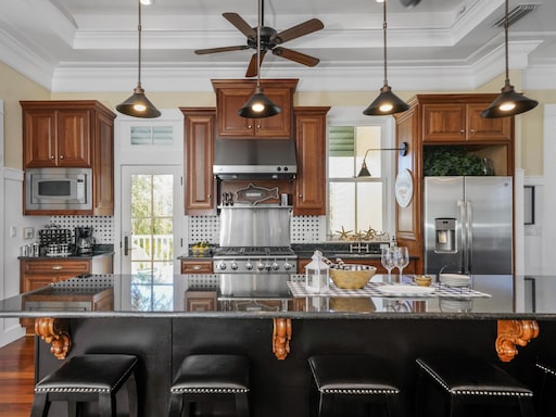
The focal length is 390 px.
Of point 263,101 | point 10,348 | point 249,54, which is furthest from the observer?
point 249,54

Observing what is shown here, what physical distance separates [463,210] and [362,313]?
2.96 m

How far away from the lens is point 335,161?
506cm

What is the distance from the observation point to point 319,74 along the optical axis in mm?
4887

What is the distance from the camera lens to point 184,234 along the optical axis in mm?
4842

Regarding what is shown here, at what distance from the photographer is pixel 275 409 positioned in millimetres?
2086

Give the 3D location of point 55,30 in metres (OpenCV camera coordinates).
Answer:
(-2.24, -1.79, 3.79)

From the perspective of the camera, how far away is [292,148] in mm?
4469

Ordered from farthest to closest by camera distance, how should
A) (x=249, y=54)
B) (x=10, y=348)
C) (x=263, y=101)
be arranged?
(x=249, y=54) → (x=10, y=348) → (x=263, y=101)

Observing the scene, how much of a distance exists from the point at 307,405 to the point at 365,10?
382 centimetres

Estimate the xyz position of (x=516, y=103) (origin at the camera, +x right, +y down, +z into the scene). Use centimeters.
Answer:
(143, -63, 246)

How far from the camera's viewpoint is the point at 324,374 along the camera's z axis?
5.71 feet

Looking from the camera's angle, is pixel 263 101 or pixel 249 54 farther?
pixel 249 54

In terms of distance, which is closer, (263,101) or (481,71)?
(263,101)

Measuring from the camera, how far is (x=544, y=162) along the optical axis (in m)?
4.78

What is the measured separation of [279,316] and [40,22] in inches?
149

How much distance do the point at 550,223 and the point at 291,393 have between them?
418cm

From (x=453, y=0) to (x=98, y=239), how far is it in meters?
4.74

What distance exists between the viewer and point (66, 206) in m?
4.23

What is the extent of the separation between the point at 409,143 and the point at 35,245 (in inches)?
172

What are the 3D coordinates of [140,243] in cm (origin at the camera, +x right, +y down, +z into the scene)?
(-174, 45, 484)

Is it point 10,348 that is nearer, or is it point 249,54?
point 10,348

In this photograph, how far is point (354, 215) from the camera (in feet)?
16.5
